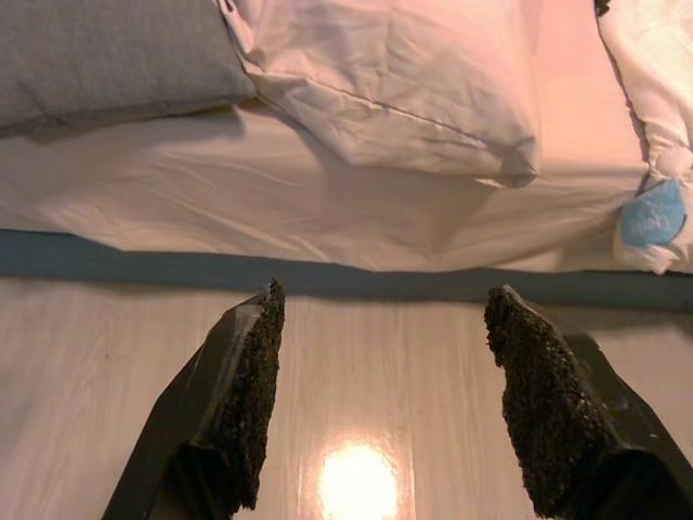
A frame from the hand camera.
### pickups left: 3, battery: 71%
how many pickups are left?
3 pickups

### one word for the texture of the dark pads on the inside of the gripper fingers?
rough

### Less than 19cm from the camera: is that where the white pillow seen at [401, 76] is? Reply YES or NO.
NO

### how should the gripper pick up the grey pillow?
pinch an edge or corner gently and lift

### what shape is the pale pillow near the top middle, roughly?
roughly rectangular

